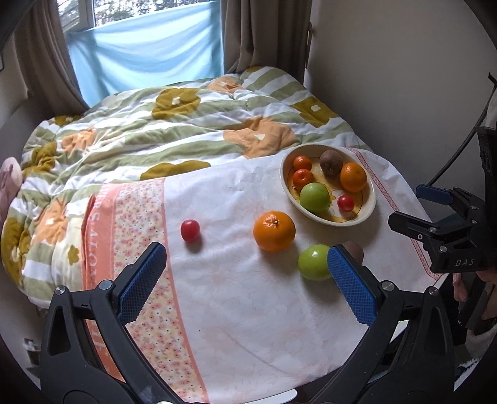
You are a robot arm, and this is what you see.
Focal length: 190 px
**Question:** I'm about to grab the orange at (273,230). How wide is it in cm?
**Answer:** 5.9 cm

**Question:** What distance separates the flowered quilt at (147,134) from the orange at (273,230) in cm?
**Answer:** 69.6 cm

**Question:** Find the real distance, not the image one, between the red tomato at (190,227) and the green apple at (313,263). Measure in cm.
**Answer:** 18.2 cm

**Question:** Camera-wise, the orange at (273,230) or the flowered quilt at (147,134), which is closer?
**Answer:** The orange

**Question:** The red tomato at (190,227) — depth in cm?
**Answer:** 27.5 cm

**Question:** How far off is the green apple at (313,263) from whoever took this picture in cm?
**Answer:** 22.8 cm

